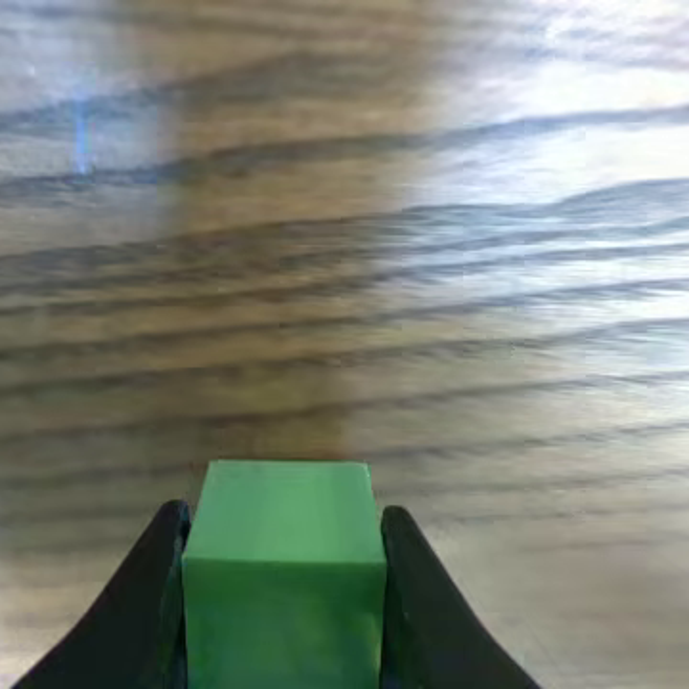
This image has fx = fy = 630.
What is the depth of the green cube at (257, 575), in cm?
7.8
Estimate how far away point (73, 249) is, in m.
0.101
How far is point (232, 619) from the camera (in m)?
0.078
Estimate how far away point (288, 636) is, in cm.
7.9
